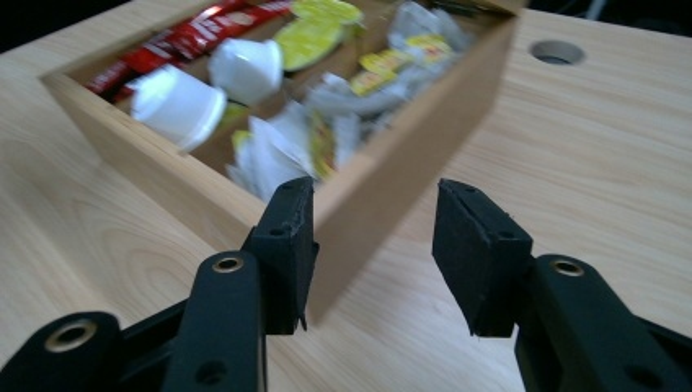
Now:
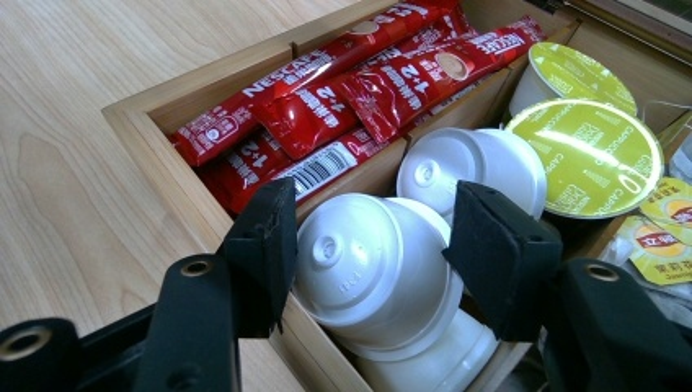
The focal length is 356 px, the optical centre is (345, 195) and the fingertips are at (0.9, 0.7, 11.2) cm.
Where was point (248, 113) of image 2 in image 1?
[122, 63]
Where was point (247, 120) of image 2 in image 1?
[121, 67]
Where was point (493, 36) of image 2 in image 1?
[273, 2]
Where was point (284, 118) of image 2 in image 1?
[138, 58]
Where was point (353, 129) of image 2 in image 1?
[179, 57]
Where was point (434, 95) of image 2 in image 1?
[227, 33]
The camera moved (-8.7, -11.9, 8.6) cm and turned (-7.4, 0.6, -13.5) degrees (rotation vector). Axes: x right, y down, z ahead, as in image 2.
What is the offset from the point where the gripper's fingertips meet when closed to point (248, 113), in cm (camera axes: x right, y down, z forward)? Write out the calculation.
In image 1: (122, 63)
Lens distortion: small
Without the rotation = (122, 63) rotated by (7.4, -0.6, 13.5) degrees = (147, -47)
Parallax in y = -47 - 113 = -160 px
Pixels from centre = -47 - 195 = -242 px
Depth = (focal length * move down - pixels from centre * move ahead) / parallax = (356 * (-11.9) - (-242) * 8.6) / (-160) = (-4236.4 - (-2081.2)) / (-160) = -2155.2 / (-160) = 13.5 cm
Right of the camera = (x - centre x) * depth / focal length = (248 - 345) * 13.5 / 356 = -3.7 cm
Down from the camera = (y - centre y) * depth / focal length = (113 - 195) * 13.5 / 356 = -3.1 cm
Offset = (right, down, depth) - fingertips = (-3.7, -3.1, 13.5) - (0.9, 0.7, 11.2) = (-4.6, -3.8, 2.3) cm
Between the fingers? no
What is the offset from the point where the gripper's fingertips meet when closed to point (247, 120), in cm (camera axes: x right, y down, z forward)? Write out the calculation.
In image 1: (121, 67)
Lens distortion: small
Without the rotation = (121, 67) rotated by (7.4, -0.6, 13.5) degrees = (145, -43)
Parallax in y = -43 - 120 = -163 px
Pixels from centre = -43 - 195 = -238 px
Depth = (focal length * move down - pixels from centre * move ahead) / parallax = (356 * (-11.9) - (-238) * 8.6) / (-163) = (-4236.4 - (-2046.8)) / (-163) = -2189.6 / (-163) = 13.4 cm
Right of the camera = (x - centre x) * depth / focal length = (247 - 345) * 13.4 / 356 = -3.7 cm
Down from the camera = (y - centre y) * depth / focal length = (120 - 195) * 13.4 / 356 = -2.8 cm
Offset = (right, down, depth) - fingertips = (-3.7, -2.8, 13.4) - (0.9, 0.7, 11.2) = (-4.6, -3.5, 2.2) cm
Between the fingers? no
